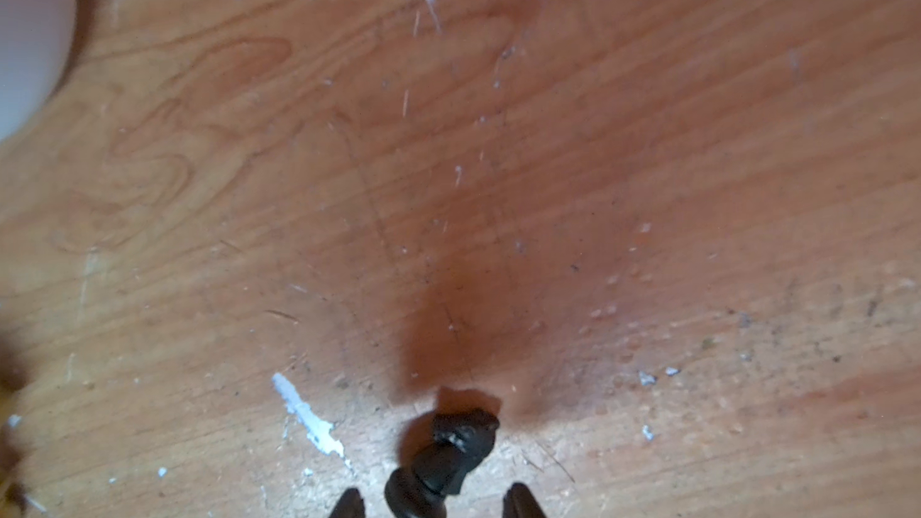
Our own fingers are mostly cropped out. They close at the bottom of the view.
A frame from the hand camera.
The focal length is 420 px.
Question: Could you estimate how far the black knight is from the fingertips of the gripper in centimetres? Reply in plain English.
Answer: 1.5 centimeters away.

